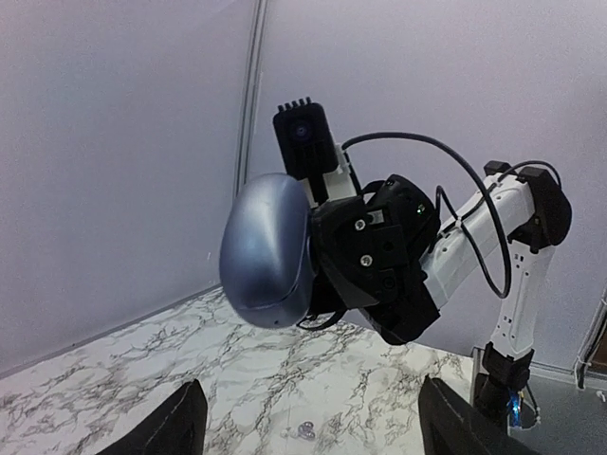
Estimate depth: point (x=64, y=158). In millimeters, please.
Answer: 469 mm.
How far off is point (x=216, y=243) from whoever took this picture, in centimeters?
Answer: 91.0 cm.
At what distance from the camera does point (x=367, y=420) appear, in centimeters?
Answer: 45.9 cm.
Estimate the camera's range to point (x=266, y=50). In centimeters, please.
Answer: 82.8 cm.
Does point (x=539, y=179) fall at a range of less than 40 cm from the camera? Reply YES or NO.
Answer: YES.
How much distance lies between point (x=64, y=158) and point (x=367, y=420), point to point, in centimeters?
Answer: 71.5 cm.
